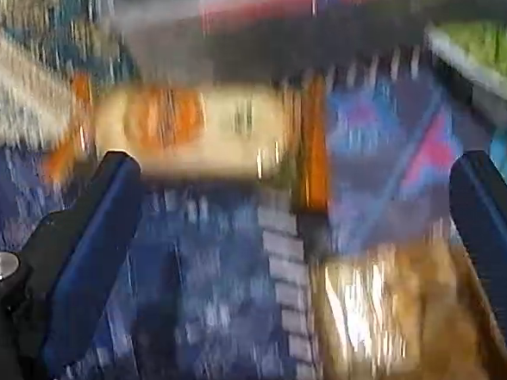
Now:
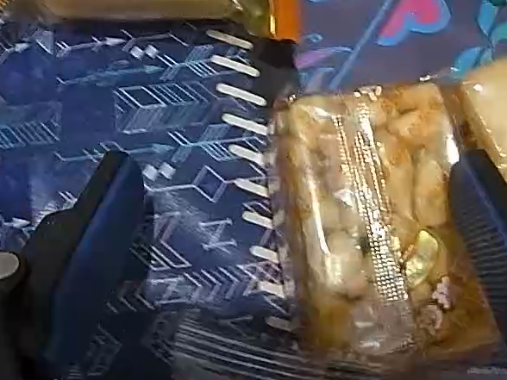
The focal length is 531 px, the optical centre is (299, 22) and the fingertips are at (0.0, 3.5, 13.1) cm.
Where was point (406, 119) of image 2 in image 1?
[416, 270]
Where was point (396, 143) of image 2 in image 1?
[407, 294]
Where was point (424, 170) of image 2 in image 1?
[430, 315]
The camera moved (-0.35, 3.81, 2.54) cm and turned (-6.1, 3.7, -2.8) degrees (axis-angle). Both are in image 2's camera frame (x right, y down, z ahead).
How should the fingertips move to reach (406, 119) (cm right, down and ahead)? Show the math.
Same point in image 1: (416, 270)
Lens distortion: too large to triangulate
Depth by eye ~ 12.6 cm
Right of the camera = (x - centre x) * depth / focal length = (406 - 299) * 12.6 / 531 = 2.5 cm
Down from the camera = (y - centre y) * depth / focal length = (119 - 22) * 12.6 / 531 = 2.3 cm
From the fingertips = (right, down, depth) - fingertips = (2.5, 2.3, 12.6) - (0.0, 3.5, 13.1) = (2.5, -1.2, -0.5) cm
Between the fingers? maybe
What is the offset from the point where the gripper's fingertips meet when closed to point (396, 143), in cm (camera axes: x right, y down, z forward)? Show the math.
Same point in image 1: (407, 294)
Lens distortion: too large to triangulate
Depth by eye ~ 12.3 cm
Right of the camera = (x - centre x) * depth / focal length = (396 - 299) * 12.3 / 531 = 2.2 cm
Down from the camera = (y - centre y) * depth / focal length = (143 - 22) * 12.3 / 531 = 2.8 cm
From the fingertips = (right, down, depth) - fingertips = (2.2, 2.8, 12.3) - (0.0, 3.5, 13.1) = (2.2, -0.7, -0.8) cm
Between the fingers? maybe
